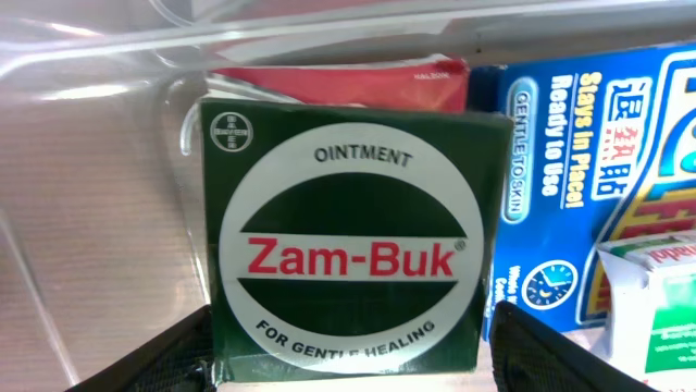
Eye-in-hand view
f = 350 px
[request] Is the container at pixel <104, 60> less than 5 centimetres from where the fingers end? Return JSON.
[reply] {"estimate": false}
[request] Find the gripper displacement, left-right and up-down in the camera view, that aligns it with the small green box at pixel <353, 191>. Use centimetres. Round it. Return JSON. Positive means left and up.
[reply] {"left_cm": 0, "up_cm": 4}
